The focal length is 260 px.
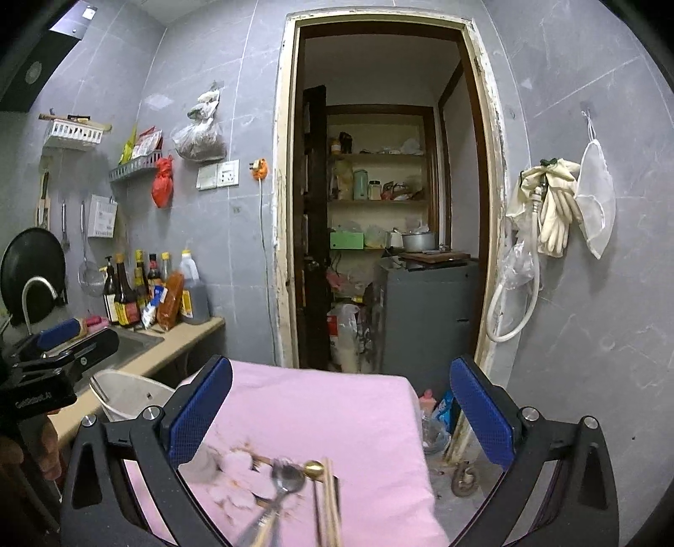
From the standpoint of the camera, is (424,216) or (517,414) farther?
(424,216)

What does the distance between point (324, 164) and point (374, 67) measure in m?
0.84

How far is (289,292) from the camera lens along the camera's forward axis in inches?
33.53

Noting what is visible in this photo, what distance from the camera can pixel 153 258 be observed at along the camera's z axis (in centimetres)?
80.8

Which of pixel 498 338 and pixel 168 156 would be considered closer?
pixel 498 338

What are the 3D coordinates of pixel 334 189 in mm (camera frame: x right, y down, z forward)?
(-38, -749, 1951)

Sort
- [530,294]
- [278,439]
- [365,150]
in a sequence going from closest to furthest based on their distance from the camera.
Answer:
[278,439], [530,294], [365,150]

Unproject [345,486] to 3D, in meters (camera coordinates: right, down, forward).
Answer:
(0.008, 0.266, 0.263)

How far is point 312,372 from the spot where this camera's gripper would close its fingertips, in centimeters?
45.1

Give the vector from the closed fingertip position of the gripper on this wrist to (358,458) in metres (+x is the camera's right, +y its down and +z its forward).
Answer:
(0.027, 0.219, 0.186)

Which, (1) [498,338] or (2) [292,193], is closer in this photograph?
(1) [498,338]

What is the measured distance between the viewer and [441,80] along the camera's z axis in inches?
51.47

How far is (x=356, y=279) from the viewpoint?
6.898 feet

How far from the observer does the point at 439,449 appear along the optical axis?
3.123ft

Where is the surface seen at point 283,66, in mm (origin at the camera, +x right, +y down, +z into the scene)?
(-197, -774, 663)

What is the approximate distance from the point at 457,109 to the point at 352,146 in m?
0.94

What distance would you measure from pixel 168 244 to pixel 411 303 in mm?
1069

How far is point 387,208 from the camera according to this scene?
203.9cm

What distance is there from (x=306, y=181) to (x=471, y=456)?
1799 millimetres

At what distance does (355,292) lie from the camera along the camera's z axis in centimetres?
201.0

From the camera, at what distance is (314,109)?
1.42 metres

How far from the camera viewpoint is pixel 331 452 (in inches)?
12.91

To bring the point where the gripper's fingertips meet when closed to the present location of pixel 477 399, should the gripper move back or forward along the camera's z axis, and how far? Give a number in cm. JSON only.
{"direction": "back", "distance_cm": 5.0}

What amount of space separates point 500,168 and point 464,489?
49.53 inches

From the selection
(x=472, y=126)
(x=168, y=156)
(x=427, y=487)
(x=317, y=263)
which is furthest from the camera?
(x=317, y=263)

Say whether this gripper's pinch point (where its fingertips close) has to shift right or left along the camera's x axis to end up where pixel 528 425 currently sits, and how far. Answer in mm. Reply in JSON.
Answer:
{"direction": "right", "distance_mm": 58}

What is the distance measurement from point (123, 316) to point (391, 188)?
1.97 meters
